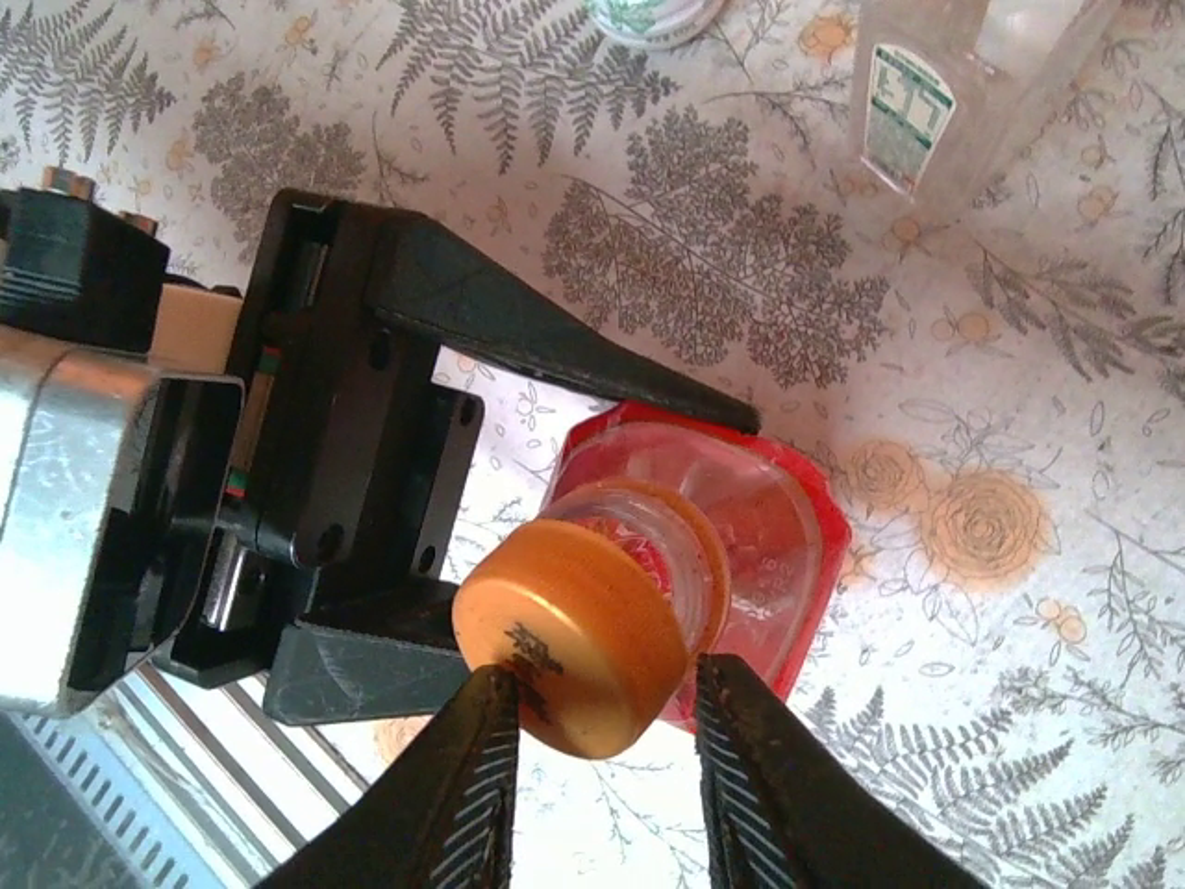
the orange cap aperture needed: 28 mm
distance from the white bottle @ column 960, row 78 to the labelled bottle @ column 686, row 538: 179 mm
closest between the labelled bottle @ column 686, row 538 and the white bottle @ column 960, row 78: the labelled bottle
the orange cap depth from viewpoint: 84 mm
